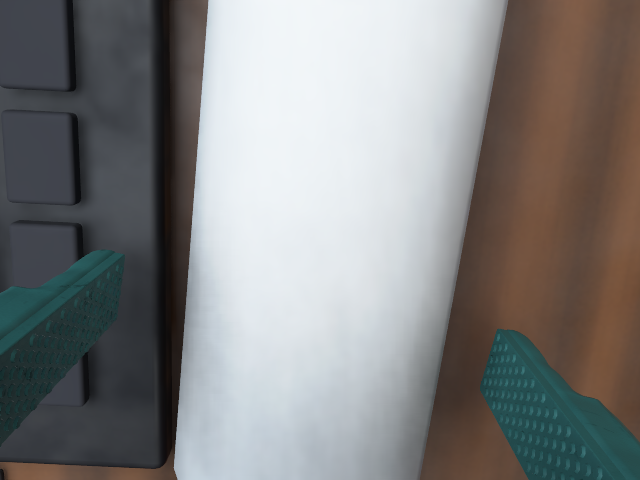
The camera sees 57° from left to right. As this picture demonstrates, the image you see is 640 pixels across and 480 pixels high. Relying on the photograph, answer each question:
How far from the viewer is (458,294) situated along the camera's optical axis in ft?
0.83

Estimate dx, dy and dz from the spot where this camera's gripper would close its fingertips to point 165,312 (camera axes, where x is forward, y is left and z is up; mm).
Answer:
(34, 58, 0)

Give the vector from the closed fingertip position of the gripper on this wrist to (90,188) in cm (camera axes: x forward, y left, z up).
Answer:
(1.8, 8.2, 4.8)

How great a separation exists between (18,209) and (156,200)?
52 millimetres

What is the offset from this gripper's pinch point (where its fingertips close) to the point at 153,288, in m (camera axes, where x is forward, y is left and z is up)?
(0.027, 0.061, 0.010)

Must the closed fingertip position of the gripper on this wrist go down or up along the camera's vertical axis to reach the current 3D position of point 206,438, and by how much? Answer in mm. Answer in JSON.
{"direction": "down", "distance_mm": 32}

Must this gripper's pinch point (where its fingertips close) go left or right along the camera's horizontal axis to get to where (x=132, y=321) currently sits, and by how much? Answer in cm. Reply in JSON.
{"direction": "left", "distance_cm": 7.0}

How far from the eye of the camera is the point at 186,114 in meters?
0.23

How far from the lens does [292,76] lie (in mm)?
148

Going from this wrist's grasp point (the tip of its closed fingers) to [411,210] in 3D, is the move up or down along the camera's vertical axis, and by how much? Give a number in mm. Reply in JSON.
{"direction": "up", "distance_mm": 37}

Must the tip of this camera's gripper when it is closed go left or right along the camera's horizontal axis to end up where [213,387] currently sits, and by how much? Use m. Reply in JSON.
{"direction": "left", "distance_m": 0.027}

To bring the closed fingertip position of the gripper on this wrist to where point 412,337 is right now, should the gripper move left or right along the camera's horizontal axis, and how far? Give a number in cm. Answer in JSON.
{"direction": "right", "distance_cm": 3.1}

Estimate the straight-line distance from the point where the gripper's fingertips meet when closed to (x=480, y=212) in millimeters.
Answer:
89

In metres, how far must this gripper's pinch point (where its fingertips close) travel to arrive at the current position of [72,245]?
0.09

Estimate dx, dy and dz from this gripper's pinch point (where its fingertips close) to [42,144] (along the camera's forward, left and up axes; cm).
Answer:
(0.6, 9.4, 6.3)

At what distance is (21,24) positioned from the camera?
20.3 cm

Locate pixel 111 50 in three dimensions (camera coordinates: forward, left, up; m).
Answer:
(0.212, 0.074, 0.068)

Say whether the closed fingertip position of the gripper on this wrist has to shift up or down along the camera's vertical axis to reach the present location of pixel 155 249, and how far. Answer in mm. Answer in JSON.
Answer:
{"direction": "up", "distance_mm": 25}

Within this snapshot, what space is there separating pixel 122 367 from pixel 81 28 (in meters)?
0.13

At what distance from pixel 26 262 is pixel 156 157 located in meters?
0.06
